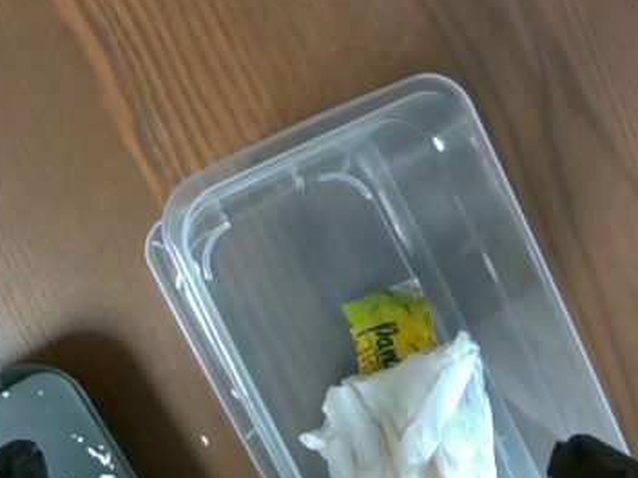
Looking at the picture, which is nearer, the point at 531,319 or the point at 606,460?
the point at 606,460

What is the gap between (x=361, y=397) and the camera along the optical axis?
292 millimetres

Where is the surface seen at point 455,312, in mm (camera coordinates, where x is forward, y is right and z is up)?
(344, 79, -43)

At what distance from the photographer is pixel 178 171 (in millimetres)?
309

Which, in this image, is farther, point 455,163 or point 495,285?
point 495,285

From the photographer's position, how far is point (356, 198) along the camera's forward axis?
1.100 ft

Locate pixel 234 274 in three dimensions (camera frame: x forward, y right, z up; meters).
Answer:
(0.311, -0.045, -0.019)

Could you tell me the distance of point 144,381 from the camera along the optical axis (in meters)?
0.29

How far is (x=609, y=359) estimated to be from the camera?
0.39m

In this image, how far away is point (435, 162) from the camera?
287 millimetres

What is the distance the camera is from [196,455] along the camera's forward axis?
29.9cm

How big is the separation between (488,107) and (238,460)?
257mm

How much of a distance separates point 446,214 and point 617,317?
168 mm

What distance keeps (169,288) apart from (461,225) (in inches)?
5.97

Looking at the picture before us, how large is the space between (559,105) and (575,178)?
48 mm

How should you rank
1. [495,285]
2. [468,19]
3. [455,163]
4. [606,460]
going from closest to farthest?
1. [606,460]
2. [455,163]
3. [495,285]
4. [468,19]

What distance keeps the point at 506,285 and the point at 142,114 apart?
0.20m

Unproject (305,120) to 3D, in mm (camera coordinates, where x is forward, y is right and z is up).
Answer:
(333, -8, 66)

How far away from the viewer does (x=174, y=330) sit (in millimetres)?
301

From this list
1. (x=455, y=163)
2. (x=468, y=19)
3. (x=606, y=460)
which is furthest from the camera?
(x=468, y=19)

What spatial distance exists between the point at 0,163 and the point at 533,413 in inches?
12.65

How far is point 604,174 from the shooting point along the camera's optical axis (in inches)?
15.68

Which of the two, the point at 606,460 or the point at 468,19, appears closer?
the point at 606,460
